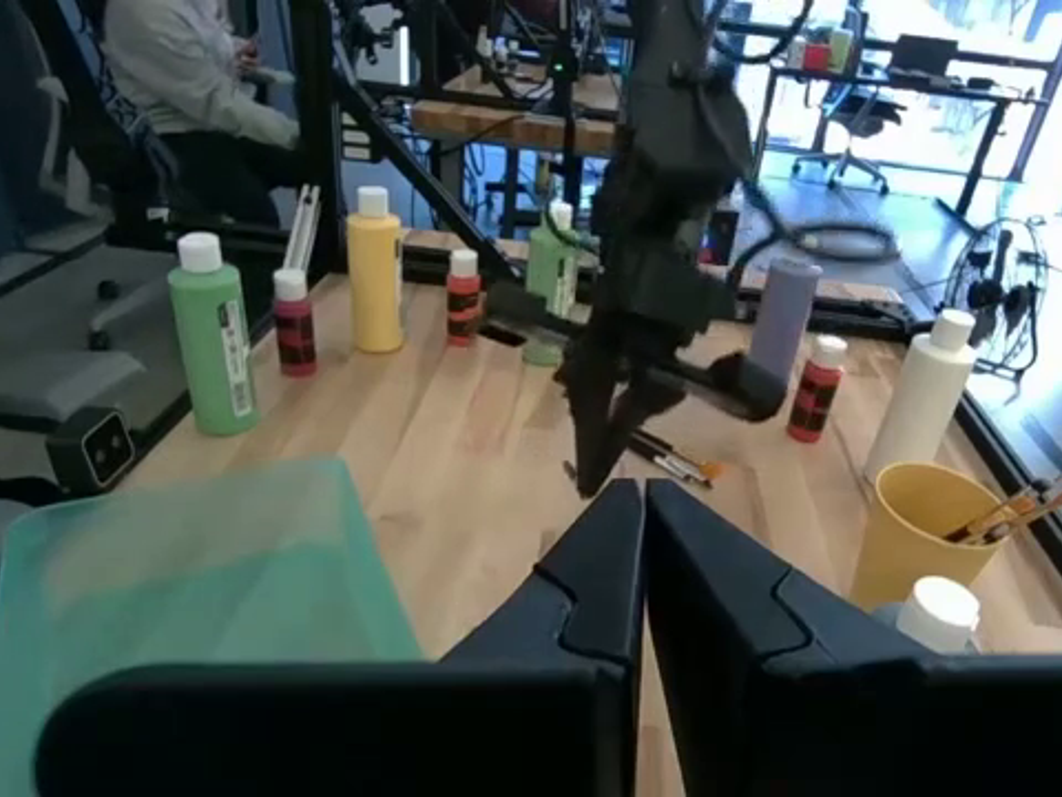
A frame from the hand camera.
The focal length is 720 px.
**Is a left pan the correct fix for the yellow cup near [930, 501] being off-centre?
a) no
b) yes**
a

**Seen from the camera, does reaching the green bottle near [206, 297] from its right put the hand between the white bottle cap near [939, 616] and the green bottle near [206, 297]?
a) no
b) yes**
b

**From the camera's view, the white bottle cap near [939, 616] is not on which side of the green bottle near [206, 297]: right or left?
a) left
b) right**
a

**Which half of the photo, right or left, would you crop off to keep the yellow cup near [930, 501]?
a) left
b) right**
a

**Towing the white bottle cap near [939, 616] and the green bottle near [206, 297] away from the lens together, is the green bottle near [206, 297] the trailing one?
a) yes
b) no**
b

